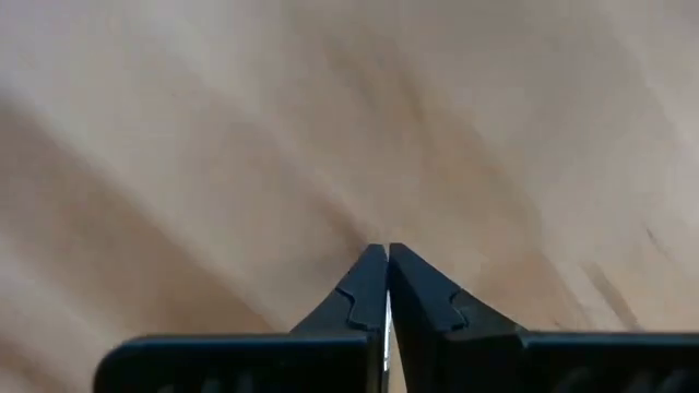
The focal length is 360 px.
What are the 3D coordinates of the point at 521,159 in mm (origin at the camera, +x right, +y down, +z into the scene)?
(47, -11, 101)

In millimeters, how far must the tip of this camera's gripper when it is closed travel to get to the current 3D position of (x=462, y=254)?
22

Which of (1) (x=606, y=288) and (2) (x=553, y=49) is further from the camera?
(1) (x=606, y=288)

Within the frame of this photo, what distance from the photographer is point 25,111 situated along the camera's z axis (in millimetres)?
93

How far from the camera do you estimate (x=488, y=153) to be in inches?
3.94

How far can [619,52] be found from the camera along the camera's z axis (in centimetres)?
9.3

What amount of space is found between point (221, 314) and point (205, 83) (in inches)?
2.80

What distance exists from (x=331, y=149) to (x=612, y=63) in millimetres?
78

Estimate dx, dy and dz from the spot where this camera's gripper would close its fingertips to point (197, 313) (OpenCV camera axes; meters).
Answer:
(-0.062, 0.019, 0.004)

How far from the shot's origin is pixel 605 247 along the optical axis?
11.1 centimetres

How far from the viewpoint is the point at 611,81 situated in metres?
0.10

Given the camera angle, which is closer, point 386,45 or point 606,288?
point 386,45

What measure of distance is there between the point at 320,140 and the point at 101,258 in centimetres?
7.6

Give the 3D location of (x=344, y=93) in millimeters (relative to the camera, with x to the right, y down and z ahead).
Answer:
(-3, -27, 94)

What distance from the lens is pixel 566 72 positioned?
9.4cm

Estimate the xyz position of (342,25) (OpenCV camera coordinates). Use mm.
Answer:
(-3, -43, 89)

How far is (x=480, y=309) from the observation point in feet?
0.22

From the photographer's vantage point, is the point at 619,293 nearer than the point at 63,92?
No

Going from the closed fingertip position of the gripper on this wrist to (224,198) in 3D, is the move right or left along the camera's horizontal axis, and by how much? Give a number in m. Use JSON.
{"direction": "left", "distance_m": 0.048}

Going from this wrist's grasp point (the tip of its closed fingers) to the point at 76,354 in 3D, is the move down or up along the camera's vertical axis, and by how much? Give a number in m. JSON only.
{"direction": "down", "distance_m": 0.034}

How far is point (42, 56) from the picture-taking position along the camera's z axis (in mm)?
89

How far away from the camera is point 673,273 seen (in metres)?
0.11

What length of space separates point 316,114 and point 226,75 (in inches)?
0.98

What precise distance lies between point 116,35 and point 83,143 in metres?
0.03

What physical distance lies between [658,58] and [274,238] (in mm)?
116
